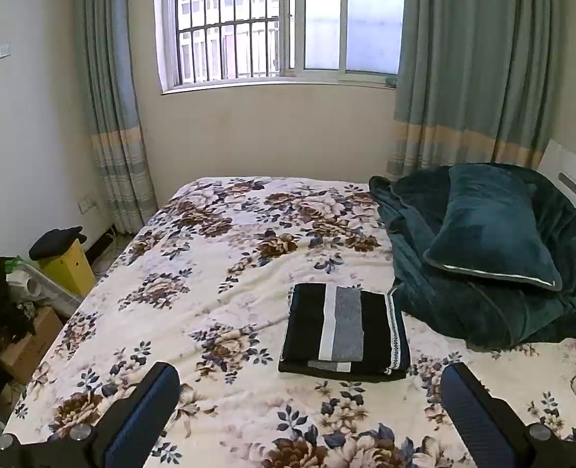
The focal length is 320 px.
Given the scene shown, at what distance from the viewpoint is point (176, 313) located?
856 mm

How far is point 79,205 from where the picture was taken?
6.016ft

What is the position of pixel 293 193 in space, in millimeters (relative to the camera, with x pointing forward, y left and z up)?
(1440, -25, 183)

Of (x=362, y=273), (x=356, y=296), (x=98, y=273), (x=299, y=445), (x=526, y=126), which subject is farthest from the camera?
(x=98, y=273)

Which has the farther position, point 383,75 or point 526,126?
point 383,75

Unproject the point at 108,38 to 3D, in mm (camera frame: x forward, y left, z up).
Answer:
(1378, 1053, 1179)

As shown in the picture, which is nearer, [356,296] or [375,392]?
[375,392]

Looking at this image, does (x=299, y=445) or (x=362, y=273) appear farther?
(x=362, y=273)

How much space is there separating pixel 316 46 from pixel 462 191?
3.753 ft

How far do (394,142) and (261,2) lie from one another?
1146mm

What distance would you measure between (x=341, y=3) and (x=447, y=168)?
103.3 cm

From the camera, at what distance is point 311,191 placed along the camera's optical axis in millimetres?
1453

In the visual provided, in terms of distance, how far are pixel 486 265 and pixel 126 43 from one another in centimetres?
207.7

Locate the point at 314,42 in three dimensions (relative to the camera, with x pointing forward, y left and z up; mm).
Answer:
(1532, -129, 1076)

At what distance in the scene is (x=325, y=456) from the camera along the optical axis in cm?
51.6

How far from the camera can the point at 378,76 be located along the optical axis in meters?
1.510

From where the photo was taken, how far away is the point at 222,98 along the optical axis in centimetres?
167.5

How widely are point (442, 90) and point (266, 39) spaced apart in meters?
1.043

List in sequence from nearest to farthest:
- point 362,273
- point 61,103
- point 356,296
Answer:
point 356,296 → point 362,273 → point 61,103

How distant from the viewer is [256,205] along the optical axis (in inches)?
53.87

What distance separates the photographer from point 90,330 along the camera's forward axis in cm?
80.8

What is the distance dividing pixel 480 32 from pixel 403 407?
1633 mm

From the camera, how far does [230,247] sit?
111.8 cm
